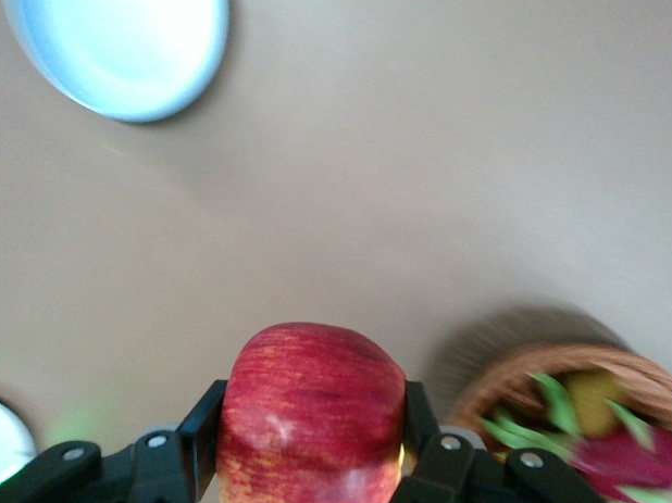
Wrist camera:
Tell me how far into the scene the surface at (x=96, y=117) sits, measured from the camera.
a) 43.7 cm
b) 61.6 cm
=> a
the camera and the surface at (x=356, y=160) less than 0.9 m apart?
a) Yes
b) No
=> a
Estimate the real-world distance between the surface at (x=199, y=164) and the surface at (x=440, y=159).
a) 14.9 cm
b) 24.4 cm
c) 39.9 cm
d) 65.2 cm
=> b
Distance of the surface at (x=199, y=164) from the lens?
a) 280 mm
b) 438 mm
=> b
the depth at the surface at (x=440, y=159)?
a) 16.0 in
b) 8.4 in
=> a
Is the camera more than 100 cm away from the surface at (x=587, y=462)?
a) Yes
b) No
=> b
